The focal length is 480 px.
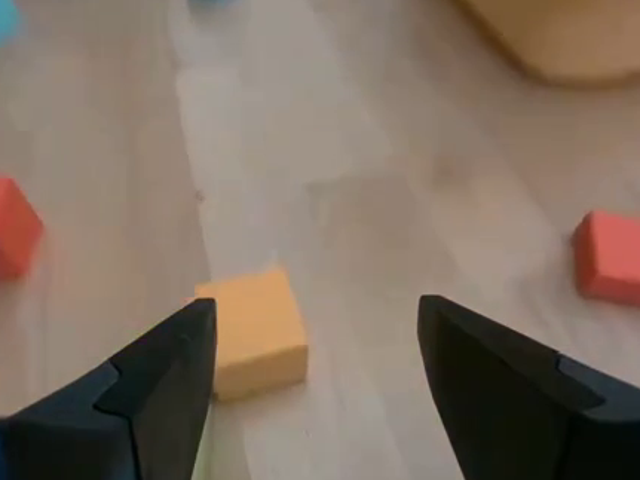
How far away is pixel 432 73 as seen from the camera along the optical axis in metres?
0.27

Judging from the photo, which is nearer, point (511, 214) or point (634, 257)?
point (634, 257)

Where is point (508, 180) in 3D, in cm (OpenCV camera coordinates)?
(8.2, -2.6, 22.3)

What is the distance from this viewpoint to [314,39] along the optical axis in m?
0.28

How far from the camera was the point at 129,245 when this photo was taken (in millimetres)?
193

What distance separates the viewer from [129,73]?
26.0 centimetres

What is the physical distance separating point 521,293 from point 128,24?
10.53 inches

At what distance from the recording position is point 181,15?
11.65 inches

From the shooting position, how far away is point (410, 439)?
156mm

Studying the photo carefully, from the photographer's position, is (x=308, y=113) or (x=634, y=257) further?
(x=308, y=113)

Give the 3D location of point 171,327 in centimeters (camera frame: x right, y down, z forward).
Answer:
(-2.7, 1.6, 8.6)

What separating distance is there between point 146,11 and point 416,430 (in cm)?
28.7

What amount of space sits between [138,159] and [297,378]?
13.0 cm

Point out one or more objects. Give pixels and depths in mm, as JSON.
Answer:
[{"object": "small orange cube", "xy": [254, 349], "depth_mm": 140}]

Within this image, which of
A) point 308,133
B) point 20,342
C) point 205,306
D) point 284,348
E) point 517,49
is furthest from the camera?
point 517,49

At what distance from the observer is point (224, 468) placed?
0.15m

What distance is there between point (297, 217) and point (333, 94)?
8.4 centimetres

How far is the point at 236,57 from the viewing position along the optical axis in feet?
0.89
